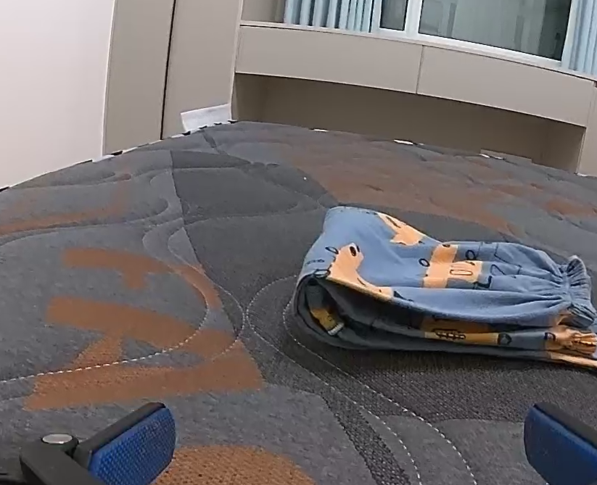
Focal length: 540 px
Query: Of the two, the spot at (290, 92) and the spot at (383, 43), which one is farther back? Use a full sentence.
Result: Ranking the spot at (290, 92) and the spot at (383, 43) by depth, the farther comes out as the spot at (290, 92).
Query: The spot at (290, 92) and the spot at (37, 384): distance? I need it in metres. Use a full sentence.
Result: The distance separating the spot at (290, 92) and the spot at (37, 384) is roughly 2.19 m.
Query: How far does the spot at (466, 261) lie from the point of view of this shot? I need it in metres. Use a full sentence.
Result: The estimated depth of the spot at (466, 261) from the camera is 0.39 m.
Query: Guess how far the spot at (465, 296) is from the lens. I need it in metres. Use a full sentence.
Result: In camera coordinates, the spot at (465, 296) has a depth of 0.32 m.
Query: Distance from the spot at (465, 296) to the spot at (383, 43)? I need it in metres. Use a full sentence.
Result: The Euclidean distance from the spot at (383, 43) to the spot at (465, 296) measures 1.77 m.
